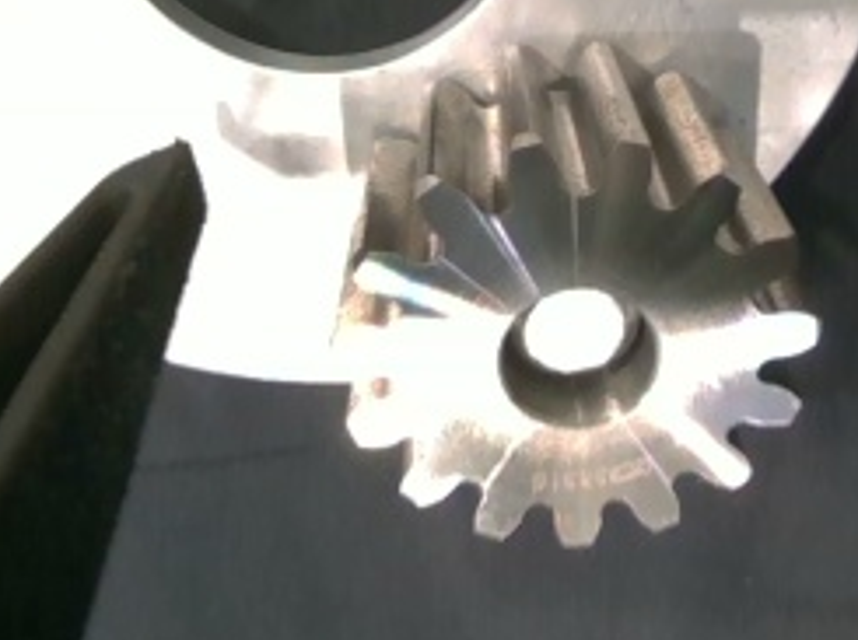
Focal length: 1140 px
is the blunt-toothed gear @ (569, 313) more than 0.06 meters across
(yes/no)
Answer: No.
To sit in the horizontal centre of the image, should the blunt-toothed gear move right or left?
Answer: left
